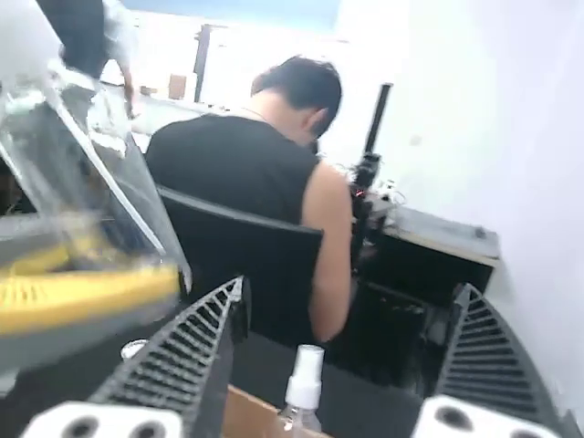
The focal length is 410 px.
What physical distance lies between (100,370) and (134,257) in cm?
35.1

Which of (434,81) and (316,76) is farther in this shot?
(434,81)

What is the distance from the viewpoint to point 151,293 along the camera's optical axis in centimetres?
14.9

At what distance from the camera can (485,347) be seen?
0.302 ft

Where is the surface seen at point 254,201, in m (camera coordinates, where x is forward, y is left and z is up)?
(0.723, 0.057, 0.023)

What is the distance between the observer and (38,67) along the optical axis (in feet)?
0.435

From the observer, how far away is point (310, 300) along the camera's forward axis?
745mm

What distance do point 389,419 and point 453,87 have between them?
205.4 cm

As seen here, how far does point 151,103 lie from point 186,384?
8.715ft

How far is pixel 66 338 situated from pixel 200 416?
74 mm

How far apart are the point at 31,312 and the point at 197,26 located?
269.8cm

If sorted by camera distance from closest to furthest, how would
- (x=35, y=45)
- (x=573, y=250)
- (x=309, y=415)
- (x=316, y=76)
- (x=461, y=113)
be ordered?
(x=35, y=45)
(x=309, y=415)
(x=316, y=76)
(x=573, y=250)
(x=461, y=113)

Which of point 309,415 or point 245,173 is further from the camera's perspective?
point 245,173

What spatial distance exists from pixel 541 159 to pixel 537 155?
41mm

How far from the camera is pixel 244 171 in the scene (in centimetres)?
73.0

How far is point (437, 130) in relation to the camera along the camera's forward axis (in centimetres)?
221.0

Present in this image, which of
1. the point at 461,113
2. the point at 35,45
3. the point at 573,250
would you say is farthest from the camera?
the point at 461,113

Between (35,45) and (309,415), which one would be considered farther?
(309,415)

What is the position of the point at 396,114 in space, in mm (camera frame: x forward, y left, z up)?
(2273, -601, 549)

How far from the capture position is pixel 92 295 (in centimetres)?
13.1

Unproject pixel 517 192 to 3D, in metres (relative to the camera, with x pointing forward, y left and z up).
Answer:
(1.966, -1.093, 0.102)

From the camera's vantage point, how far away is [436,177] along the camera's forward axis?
88.13 inches

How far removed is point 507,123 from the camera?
81.84 inches
